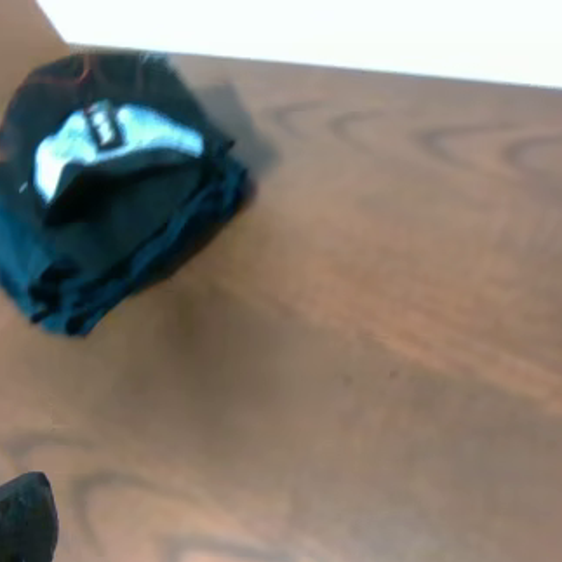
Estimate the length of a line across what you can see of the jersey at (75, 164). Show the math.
Real size ≈ 24.4 cm
Endpoints: (16, 93), (167, 275)
Size in the image = √((167 − 16)² + (275 − 93)²) = 236 px
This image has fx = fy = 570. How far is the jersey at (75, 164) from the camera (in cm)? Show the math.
Depth = focal length × real size / size in the image = 570 × 24.4 / 236 = 58.9 cm
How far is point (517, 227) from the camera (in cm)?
50.9
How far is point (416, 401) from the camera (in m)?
0.449
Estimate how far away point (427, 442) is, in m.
0.429
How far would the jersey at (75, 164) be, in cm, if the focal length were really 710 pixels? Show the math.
Depth = focal length × real size / size in the image = 710 × 24.4 / 236 = 73.4 cm
